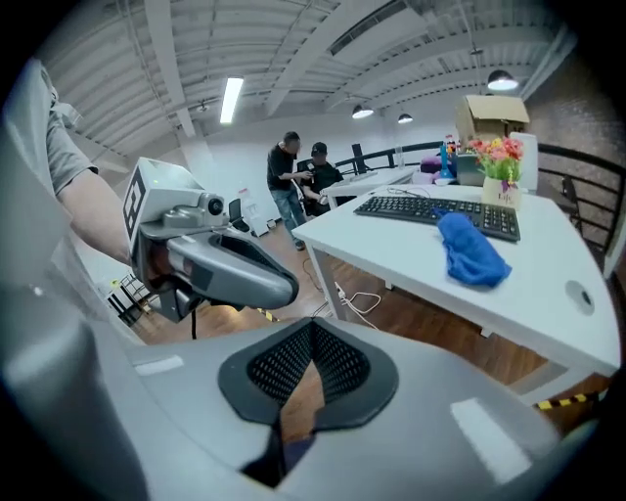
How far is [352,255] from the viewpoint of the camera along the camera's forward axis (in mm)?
296

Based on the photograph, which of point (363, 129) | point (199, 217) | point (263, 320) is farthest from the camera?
point (363, 129)

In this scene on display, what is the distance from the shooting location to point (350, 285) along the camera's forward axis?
119.8cm

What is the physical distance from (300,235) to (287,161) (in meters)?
1.541

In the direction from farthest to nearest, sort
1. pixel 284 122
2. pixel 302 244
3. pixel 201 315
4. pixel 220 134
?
1. pixel 284 122
2. pixel 220 134
3. pixel 302 244
4. pixel 201 315

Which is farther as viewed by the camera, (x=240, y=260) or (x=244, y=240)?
(x=244, y=240)

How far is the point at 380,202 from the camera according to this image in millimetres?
446

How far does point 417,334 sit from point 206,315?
1965mm

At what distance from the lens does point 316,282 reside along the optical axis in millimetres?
1388

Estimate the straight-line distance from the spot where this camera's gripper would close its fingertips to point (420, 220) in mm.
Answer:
345

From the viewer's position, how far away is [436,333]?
2.044 feet

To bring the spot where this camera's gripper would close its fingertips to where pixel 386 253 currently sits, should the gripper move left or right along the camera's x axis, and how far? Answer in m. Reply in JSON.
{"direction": "right", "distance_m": 0.143}

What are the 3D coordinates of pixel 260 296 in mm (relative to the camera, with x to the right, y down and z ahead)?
(-37, 35, 97)

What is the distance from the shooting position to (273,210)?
3.464 meters

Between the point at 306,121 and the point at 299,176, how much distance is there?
123.16 inches

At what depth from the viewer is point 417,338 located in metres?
0.655

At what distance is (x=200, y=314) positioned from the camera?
142.3 cm

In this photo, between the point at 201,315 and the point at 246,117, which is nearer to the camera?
the point at 201,315

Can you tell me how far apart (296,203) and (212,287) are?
2073 mm

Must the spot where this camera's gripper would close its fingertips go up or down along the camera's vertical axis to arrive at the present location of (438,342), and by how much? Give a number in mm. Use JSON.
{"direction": "down", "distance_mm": 475}

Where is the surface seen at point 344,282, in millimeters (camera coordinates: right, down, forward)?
(266, 314, 1249)

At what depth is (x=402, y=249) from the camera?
0.256m

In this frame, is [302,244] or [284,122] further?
[284,122]

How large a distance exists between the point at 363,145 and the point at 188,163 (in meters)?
4.759

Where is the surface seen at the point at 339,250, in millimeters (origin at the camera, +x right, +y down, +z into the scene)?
(58, 11, 328)

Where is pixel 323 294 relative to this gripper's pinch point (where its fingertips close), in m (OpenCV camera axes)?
(0.085, 0.357, 1.122)

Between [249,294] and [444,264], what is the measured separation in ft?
0.871
